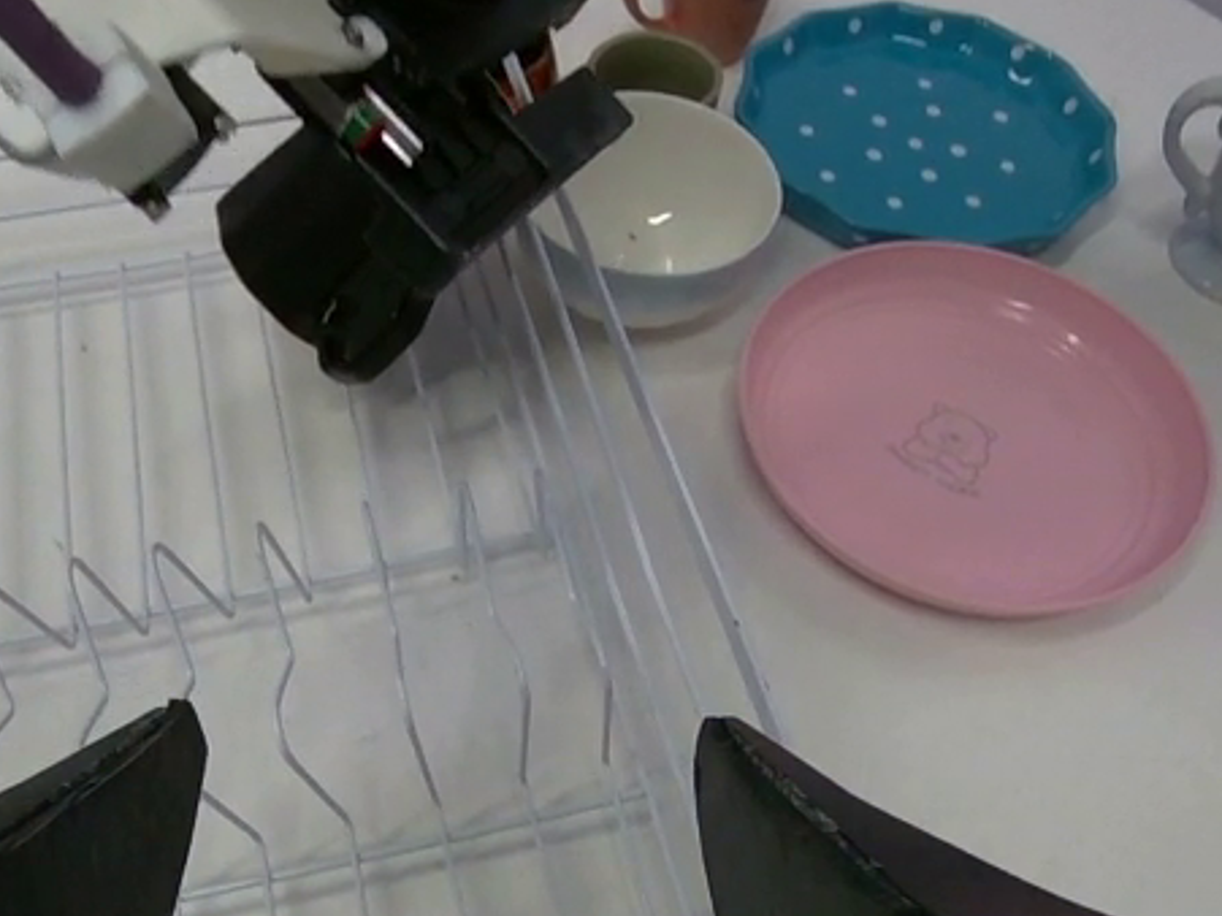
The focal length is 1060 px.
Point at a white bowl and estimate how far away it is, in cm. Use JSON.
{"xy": [681, 199], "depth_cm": 50.4}
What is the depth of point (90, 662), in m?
0.411
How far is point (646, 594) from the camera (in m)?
0.432
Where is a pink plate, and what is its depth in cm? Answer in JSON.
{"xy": [963, 421], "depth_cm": 47.0}
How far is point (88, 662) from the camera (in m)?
0.411
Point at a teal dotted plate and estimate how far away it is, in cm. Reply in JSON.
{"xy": [909, 123], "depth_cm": 56.4}
